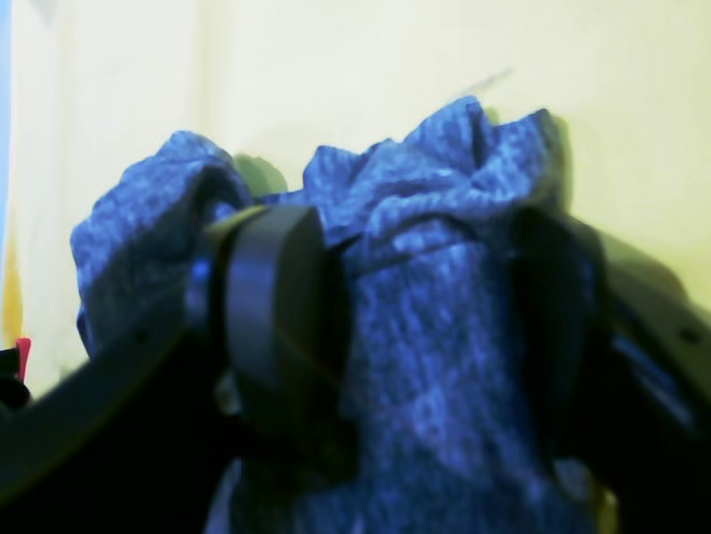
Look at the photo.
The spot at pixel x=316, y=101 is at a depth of 0.182m.
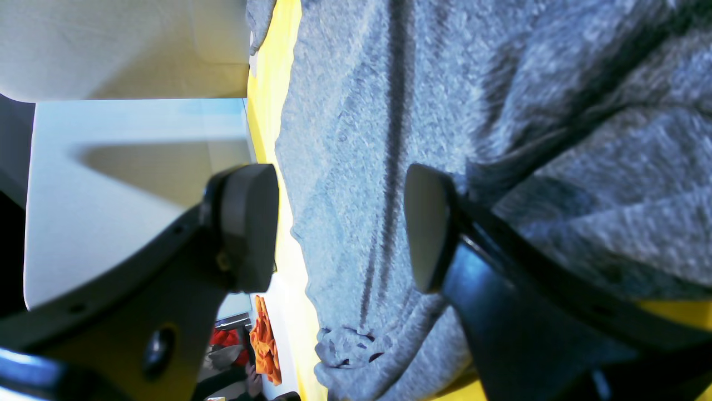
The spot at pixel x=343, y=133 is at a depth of 0.272m.
